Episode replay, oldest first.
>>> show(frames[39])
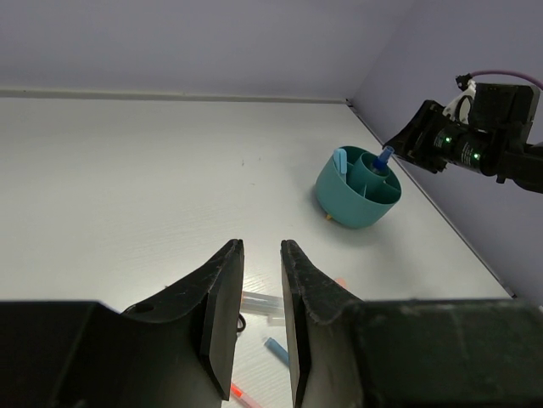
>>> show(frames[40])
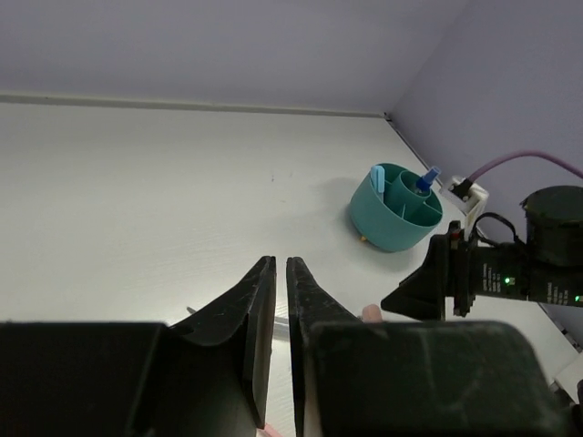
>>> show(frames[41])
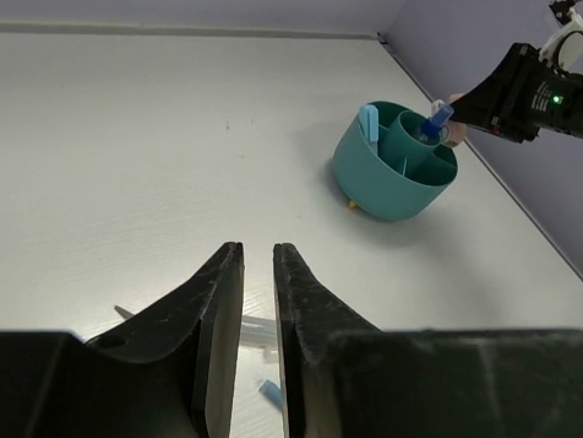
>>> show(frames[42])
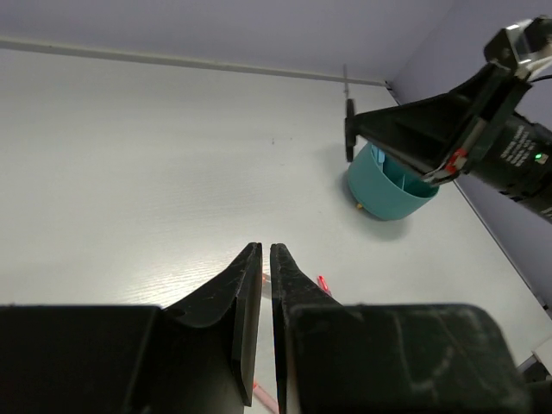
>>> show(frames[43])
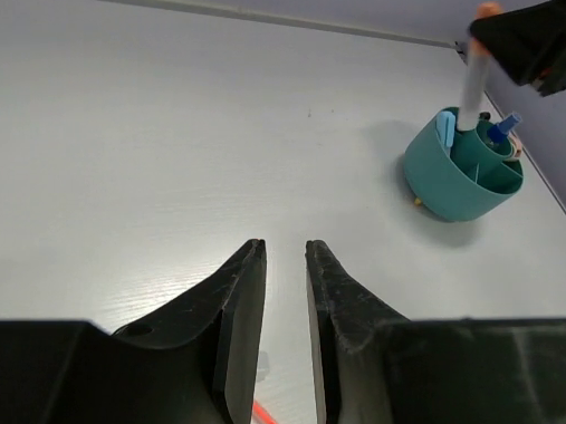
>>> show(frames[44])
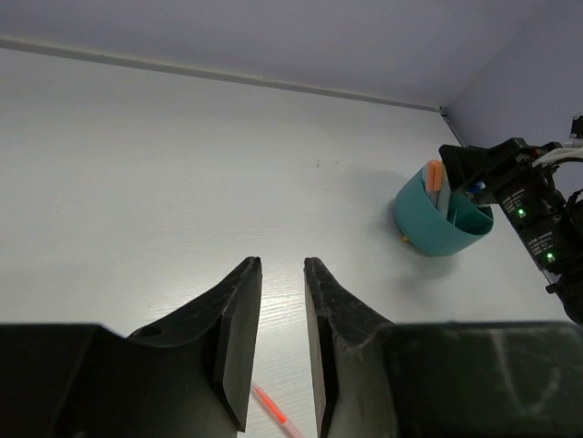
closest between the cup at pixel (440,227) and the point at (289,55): the cup at pixel (440,227)
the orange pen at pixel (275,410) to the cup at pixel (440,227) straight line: 13.8 in
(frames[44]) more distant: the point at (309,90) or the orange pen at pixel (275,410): the point at (309,90)
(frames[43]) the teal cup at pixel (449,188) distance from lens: 21.4 in
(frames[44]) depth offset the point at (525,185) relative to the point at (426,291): -6.2 in
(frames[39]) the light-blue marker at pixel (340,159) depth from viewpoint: 23.3 in
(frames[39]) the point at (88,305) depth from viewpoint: 1.4 in
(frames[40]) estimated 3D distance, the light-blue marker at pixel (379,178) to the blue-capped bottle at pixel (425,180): 2.9 in
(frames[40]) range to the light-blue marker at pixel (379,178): 23.2 in
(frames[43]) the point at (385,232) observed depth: 21.7 in
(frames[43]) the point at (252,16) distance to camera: 27.1 in
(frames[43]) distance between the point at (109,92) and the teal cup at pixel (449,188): 16.6 in
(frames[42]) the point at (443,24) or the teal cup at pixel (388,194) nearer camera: the teal cup at pixel (388,194)
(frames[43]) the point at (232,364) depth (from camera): 3.4 in
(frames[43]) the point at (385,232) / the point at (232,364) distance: 19.2 in
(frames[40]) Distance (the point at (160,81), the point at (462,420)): 28.9 in
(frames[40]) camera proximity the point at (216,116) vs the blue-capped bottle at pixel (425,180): the blue-capped bottle at pixel (425,180)
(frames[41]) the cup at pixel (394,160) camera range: 23.6 in
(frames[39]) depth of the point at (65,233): 16.6 in
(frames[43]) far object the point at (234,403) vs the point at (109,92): the point at (109,92)
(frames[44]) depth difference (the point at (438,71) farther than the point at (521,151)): 17.4 in
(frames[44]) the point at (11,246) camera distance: 14.4 in
